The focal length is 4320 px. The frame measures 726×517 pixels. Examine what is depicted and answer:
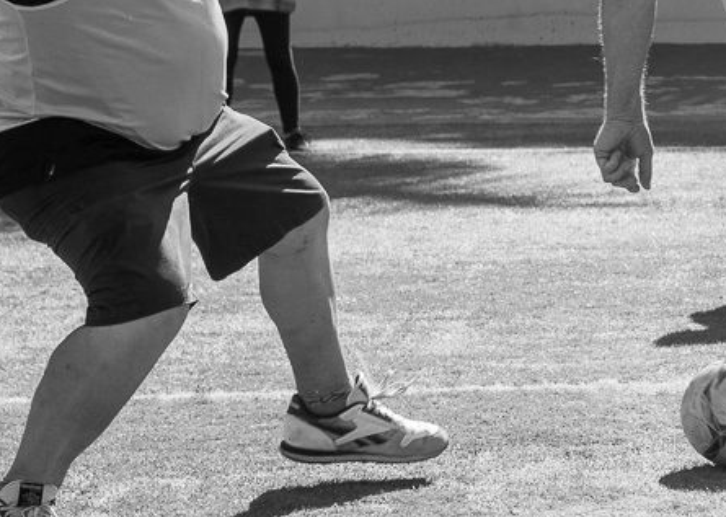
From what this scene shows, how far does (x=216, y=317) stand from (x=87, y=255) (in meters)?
5.33

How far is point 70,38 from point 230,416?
275cm

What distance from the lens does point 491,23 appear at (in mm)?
39694

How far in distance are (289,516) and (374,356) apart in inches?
139

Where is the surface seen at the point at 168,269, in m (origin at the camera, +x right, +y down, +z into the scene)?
(-0.38, 0.02, 8.48)

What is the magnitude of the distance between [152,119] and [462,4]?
102 feet

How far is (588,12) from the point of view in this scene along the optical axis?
3936 cm

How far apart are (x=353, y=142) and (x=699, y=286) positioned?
9.66m

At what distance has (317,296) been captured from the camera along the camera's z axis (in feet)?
31.7

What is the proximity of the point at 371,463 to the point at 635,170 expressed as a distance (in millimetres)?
1619

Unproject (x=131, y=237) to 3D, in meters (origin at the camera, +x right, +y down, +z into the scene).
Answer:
(-0.45, -0.04, 8.41)

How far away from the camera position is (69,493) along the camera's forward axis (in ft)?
31.0

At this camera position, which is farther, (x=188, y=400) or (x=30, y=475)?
(x=188, y=400)

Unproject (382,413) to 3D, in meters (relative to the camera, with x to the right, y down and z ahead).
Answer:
(0.04, 0.35, 9.72)

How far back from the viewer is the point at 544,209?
18.5m

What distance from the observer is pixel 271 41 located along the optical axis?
941 inches

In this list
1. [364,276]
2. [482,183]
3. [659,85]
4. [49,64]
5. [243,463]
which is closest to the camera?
[49,64]

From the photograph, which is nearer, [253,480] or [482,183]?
[253,480]

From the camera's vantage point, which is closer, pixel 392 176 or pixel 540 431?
pixel 540 431

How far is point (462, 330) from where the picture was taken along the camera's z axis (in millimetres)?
13333

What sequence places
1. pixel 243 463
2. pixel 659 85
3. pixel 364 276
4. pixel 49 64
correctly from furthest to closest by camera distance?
pixel 659 85
pixel 364 276
pixel 243 463
pixel 49 64

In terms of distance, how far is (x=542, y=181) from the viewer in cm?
2033

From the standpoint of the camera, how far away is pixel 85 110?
27.9 feet
